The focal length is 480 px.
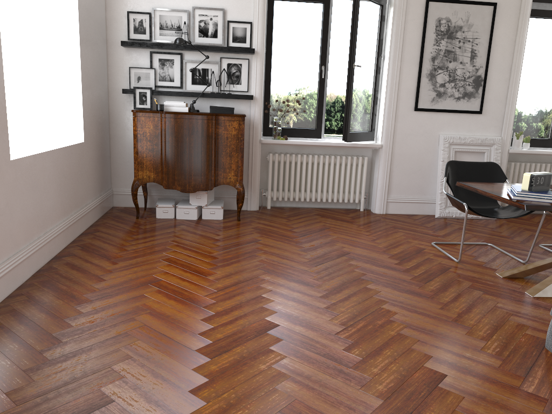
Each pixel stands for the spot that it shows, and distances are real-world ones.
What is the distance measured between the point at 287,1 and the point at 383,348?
15.3 feet

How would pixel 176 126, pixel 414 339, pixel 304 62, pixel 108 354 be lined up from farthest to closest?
pixel 304 62 > pixel 176 126 > pixel 414 339 > pixel 108 354

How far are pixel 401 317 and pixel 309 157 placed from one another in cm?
338

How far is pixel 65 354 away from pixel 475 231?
4623 millimetres

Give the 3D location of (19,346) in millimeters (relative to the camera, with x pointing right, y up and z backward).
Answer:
(-1373, -689, -2556)

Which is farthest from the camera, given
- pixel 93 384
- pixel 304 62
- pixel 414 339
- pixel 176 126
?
pixel 304 62

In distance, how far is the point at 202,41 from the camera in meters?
5.59

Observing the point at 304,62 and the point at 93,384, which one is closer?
the point at 93,384

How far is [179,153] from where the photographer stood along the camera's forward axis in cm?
521

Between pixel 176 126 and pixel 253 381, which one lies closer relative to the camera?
pixel 253 381

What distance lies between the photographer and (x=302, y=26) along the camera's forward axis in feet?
19.5

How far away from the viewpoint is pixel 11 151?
12.1 ft

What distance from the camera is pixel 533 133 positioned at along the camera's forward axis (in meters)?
6.53

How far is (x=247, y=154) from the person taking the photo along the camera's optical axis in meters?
5.97

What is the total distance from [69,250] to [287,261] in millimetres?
1912

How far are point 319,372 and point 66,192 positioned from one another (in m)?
3.00

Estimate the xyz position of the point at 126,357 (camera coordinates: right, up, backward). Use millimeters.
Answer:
(-780, -731, -2491)

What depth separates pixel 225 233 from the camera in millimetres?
4969

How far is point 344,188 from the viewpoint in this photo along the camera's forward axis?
6431 mm

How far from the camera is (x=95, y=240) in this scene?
14.9 ft

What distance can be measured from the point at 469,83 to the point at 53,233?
507cm

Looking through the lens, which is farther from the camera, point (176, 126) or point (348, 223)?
point (348, 223)

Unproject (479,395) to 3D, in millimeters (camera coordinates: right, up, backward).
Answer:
(981, -858, -2303)
